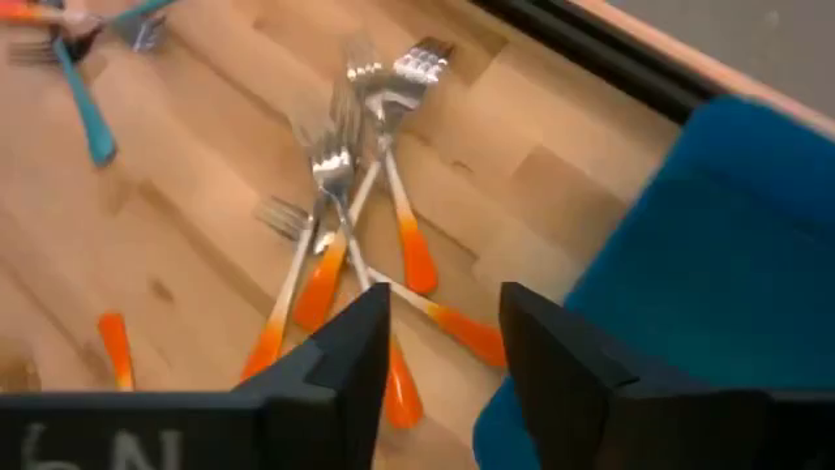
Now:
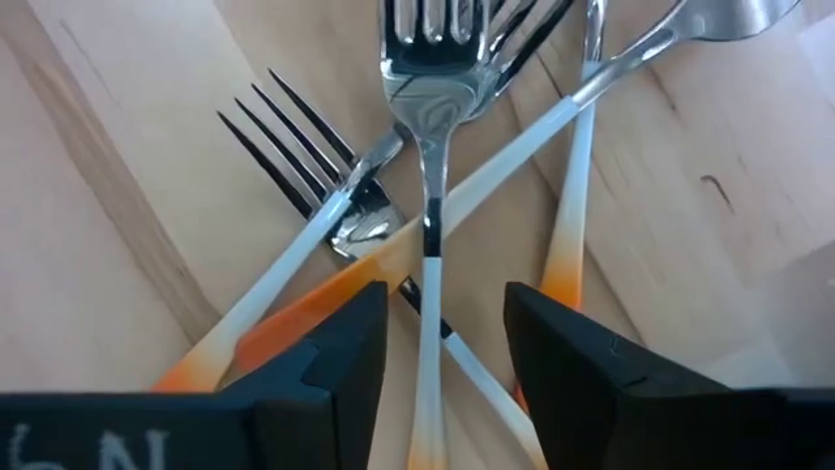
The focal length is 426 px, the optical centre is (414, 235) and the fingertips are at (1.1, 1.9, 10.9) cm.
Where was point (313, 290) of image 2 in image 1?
[312, 275]
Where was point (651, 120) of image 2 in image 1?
[420, 150]
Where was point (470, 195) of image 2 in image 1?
[354, 208]
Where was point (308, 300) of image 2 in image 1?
[313, 280]
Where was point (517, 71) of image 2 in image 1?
[355, 153]
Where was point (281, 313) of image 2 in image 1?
[302, 291]
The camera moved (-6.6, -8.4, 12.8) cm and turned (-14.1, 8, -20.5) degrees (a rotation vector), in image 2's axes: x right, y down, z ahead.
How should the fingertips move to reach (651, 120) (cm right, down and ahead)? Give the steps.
Same point in image 1: (420, 150)
Lens distortion: small
Corrected for the turn = (420, 150) rotated by (14.1, -8, 20.5) degrees = (411, 32)
Disparity in x = 411 − 651 = -240 px
Pixels from centre = 411 − 414 = -3 px
Depth = (focal length × move right − pixels from centre × move ahead) ÷ disparity = (426 × (-6.6) − (-3) × 12.8) ÷ (-240) = (-2811.6 − (-38.4)) ÷ (-240) = -2773.2 ÷ (-240) = 11.6 cm
Right of the camera = (x − centre x) × depth ÷ focal length = (651 − 414) × 11.6 ÷ 426 = 6.5 cm
Down from the camera = (y − centre y) × depth ÷ focal length = (120 − 235) × 11.6 ÷ 426 = -3.1 cm
From the fingertips = (right, down, depth) − fingertips = (6.5, -3.1, 11.6) − (1.1, 1.9, 10.9) = (5.4, -5.0, 0.7) cm
Between the fingers? no
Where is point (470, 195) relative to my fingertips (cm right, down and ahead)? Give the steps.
Same point in image 1: (354, 208)
Lens distortion: small
Corrected for the turn = (354, 208) rotated by (14.1, -8, 20.5) degrees = (322, 66)
Disparity in x = 322 − 470 = -148 px
Pixels from centre = 322 − 414 = -92 px
Depth = (focal length × move right − pixels from centre × move ahead) ÷ disparity = (426 × (-6.6) − (-92) × 12.8) ÷ (-148) = (-2811.6 − (-1177.6)) ÷ (-148) = -1634 ÷ (-148) = 11.0 cm
Right of the camera = (x − centre x) × depth ÷ focal length = (470 − 414) × 11.0 ÷ 426 = 1.4 cm
Down from the camera = (y − centre y) × depth ÷ focal length = (195 − 235) × 11.0 ÷ 426 = -1.0 cm
From the fingertips = (right, down, depth) − fingertips = (1.4, -1.0, 11.0) − (1.1, 1.9, 10.9) = (0.3, -2.9, 0.1) cm
Between the fingers? no
